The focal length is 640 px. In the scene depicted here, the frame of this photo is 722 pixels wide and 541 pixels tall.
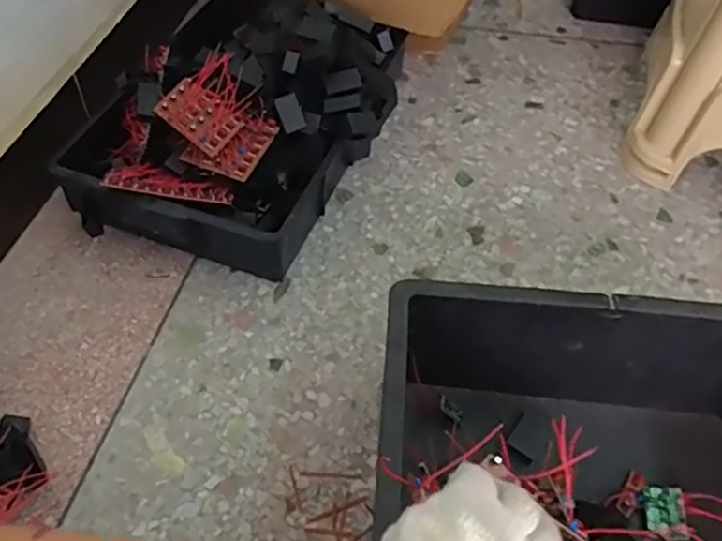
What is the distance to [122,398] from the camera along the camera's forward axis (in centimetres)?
70.5

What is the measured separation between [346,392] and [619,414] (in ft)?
0.916

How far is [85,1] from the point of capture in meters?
0.936

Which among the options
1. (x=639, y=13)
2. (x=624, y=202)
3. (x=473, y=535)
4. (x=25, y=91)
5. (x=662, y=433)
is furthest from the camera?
(x=639, y=13)

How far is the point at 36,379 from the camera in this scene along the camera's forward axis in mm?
708

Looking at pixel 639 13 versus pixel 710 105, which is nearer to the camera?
pixel 710 105

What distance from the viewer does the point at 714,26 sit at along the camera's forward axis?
82.0cm

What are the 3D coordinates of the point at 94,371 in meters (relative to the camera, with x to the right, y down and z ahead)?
(-0.308, 0.117, 0.717)

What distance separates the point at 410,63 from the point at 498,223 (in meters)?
0.386

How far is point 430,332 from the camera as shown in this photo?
2.067 ft

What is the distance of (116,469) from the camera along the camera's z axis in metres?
0.655

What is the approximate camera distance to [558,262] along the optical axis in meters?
0.854

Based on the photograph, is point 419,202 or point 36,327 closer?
point 36,327

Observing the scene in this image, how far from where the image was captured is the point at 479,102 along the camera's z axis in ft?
3.504

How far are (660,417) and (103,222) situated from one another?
0.668 metres

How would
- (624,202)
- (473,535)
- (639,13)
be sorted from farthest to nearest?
(639,13)
(624,202)
(473,535)

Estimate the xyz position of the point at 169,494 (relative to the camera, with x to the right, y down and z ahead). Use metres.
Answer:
(-0.194, 0.225, 0.639)

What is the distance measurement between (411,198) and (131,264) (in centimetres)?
39.6

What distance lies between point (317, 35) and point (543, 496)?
59.2 cm

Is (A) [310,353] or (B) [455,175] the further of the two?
(B) [455,175]

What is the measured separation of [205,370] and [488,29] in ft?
2.753

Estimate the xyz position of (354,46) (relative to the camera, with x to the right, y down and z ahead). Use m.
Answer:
(-0.010, -0.311, 0.886)

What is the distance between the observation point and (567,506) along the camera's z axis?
0.539m
